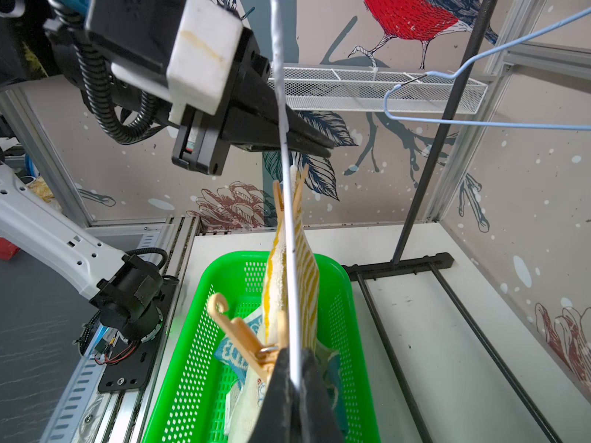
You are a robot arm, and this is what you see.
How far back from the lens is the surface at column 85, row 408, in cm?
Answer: Somewhere near 37.4 centimeters.
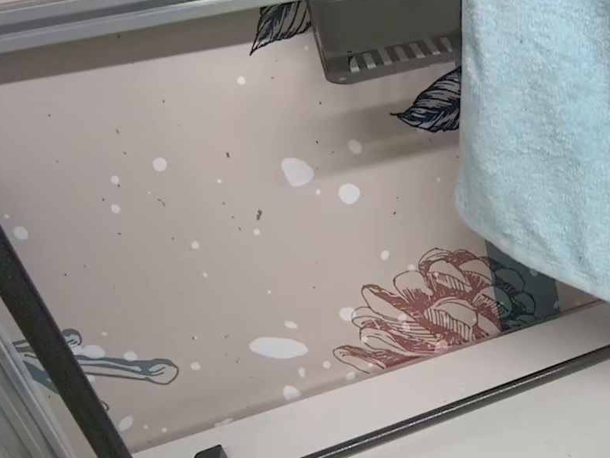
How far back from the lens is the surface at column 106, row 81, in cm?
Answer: Somewhere near 59.7 centimeters.
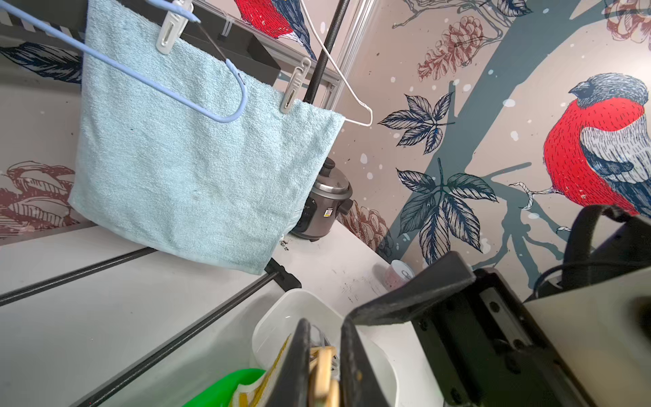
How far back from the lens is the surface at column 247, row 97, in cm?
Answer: Somewhere near 30.0 centimeters.
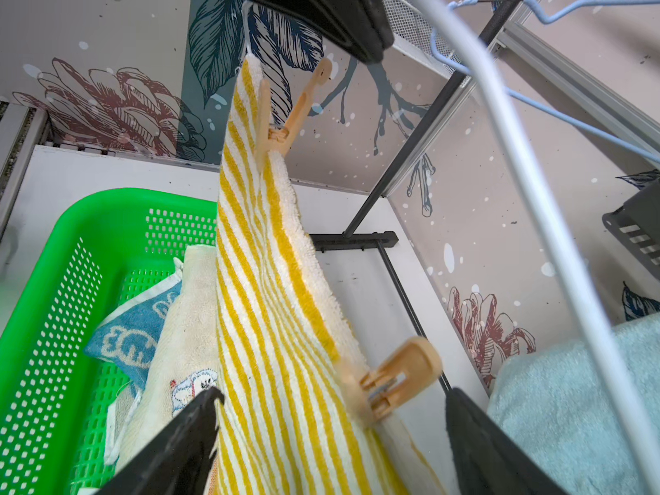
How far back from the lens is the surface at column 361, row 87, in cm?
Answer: Somewhere near 58.1 centimeters.
